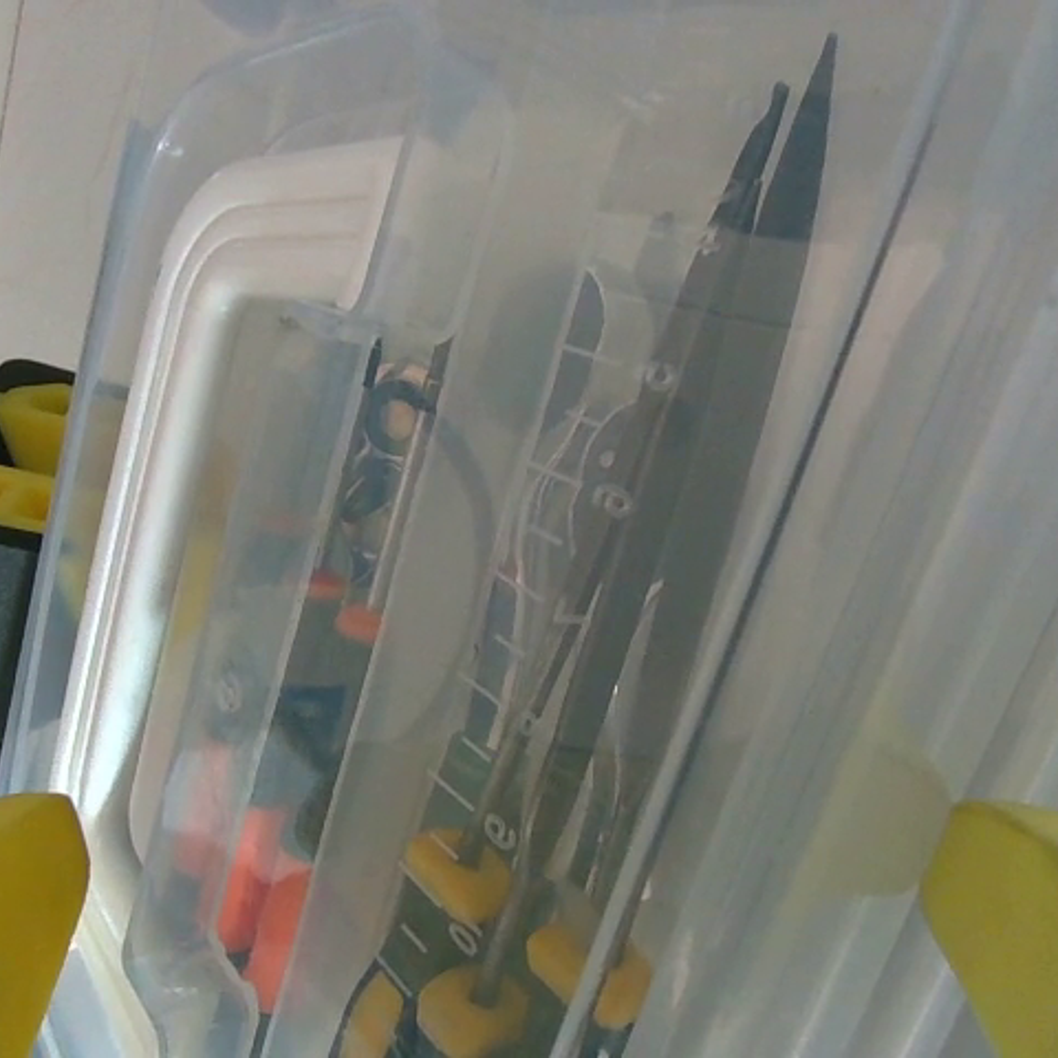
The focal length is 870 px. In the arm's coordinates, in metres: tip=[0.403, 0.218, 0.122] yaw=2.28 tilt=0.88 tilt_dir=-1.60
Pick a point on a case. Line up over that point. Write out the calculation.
Case: pixel (829, 428)
Where the gripper would land: (731, 774)
Gap right in the image ≈ 0.012 m
Gap up in the image ≈ 0.053 m
Image right, in the arm's axes = (cos(yaw), sin(yaw)) = (cos(2.28), sin(2.28)) = (-0.651, 0.759)
Image up, in the arm's axes = (-sin(yaw), cos(yaw)) = (-0.759, -0.651)
Move = gap right * image right + gap up * image up = 0.012 * (-0.651, 0.759) + 0.053 * (-0.759, -0.651) = (-0.048, -0.025) m
New position = tip + move = (0.403, 0.218) + (-0.048, -0.025) = (0.355, 0.193) m
Length of the move = sqrt((-0.048)^2 + (-0.025)^2) = 0.054 m
Lined up to begin with (within 0.02 m)? 0.054 >= 0.02, so no
